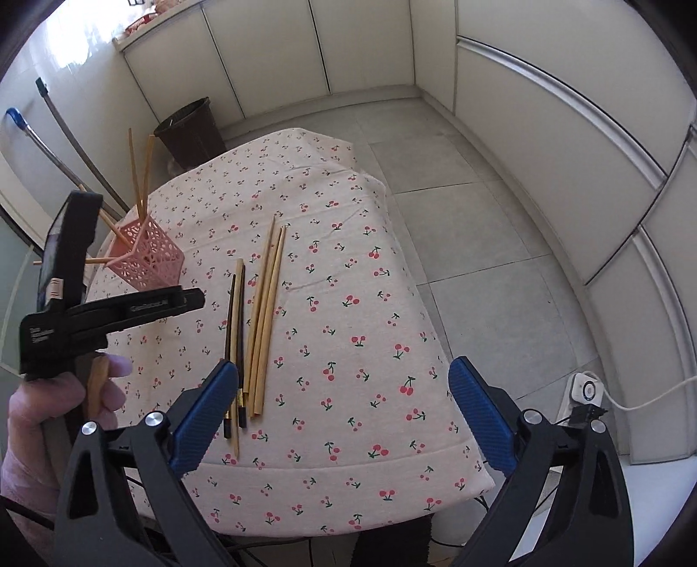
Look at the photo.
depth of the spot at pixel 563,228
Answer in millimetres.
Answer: About 445 millimetres.
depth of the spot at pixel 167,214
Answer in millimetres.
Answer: About 428 millimetres.
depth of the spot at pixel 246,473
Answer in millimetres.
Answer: About 210 millimetres.
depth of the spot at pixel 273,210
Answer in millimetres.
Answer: About 376 millimetres.
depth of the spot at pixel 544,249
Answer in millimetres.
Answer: About 558 millimetres.
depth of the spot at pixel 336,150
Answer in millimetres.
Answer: About 485 millimetres.
